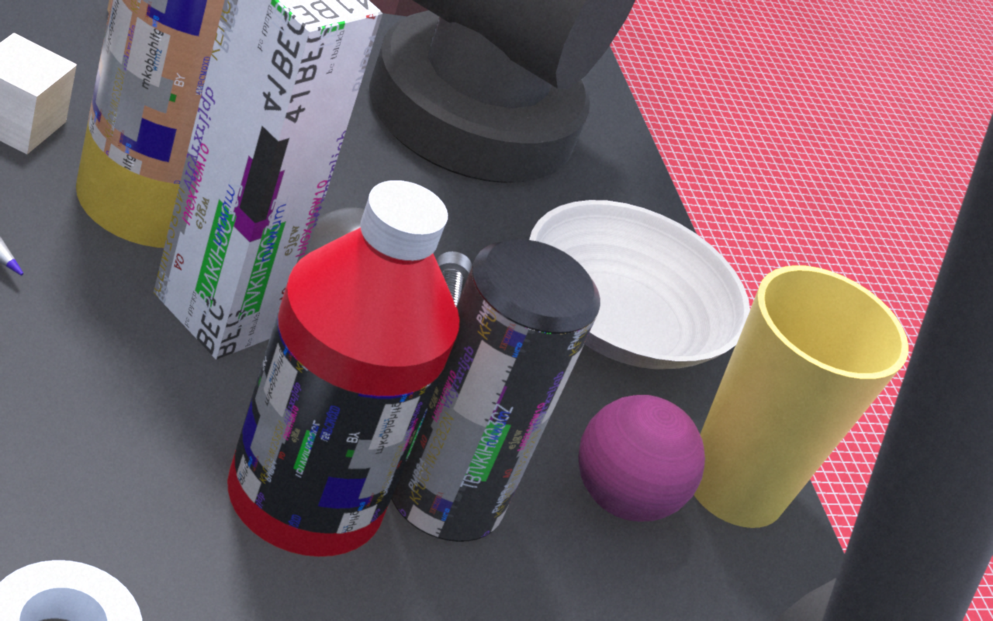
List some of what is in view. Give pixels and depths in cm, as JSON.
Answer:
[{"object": "cup", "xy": [793, 392], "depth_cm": 74.7}, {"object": "block", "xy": [32, 92], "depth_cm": 82.8}]

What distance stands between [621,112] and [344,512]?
420mm

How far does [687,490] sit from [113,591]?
0.840 feet

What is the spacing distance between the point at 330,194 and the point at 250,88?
195mm

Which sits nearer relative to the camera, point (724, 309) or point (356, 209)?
point (356, 209)

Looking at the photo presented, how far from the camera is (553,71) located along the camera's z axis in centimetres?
89.9

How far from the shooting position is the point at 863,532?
1.645 feet

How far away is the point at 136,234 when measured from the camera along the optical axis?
2.701ft

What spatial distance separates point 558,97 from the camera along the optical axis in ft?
3.182

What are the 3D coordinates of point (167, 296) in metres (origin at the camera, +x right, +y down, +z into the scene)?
(-0.151, -0.007, 0.797)

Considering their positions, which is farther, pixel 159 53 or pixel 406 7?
pixel 406 7

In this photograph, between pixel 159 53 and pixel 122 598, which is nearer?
pixel 122 598

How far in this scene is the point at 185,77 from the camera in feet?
2.510

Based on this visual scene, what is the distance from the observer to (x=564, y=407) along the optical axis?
2.736ft

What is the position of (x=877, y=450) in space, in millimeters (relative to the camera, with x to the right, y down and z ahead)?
(479, 176, 2185)

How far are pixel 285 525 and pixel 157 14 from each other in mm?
227

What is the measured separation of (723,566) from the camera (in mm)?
788

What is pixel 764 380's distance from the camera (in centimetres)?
75.4
